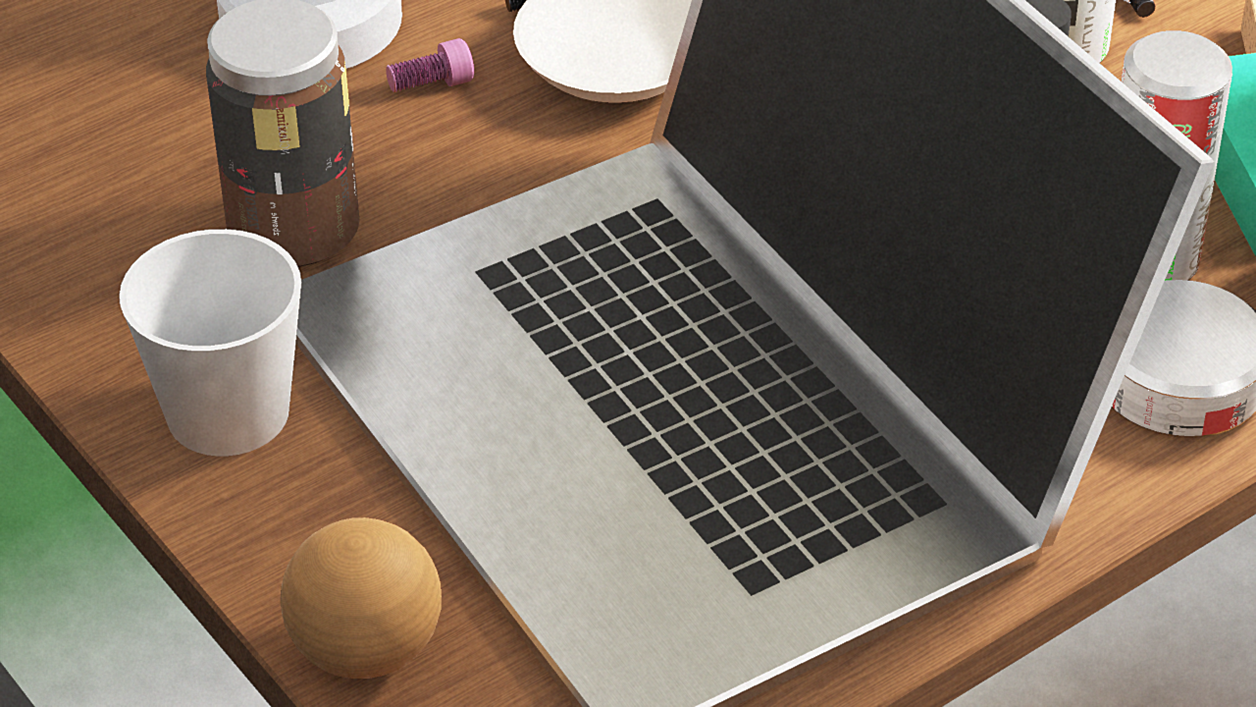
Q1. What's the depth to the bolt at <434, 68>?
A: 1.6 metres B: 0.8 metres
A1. A

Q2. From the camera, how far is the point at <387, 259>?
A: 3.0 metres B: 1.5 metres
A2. B

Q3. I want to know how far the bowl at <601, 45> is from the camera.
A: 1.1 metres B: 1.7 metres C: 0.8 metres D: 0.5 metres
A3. B

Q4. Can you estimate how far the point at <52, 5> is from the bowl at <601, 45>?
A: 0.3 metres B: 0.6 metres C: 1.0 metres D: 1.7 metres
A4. A

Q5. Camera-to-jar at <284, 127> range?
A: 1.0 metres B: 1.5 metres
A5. B

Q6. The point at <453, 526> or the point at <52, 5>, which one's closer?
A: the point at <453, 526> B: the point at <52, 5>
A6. A

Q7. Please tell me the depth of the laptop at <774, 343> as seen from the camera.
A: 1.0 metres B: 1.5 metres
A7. B

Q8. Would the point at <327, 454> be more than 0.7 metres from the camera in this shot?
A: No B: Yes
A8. B

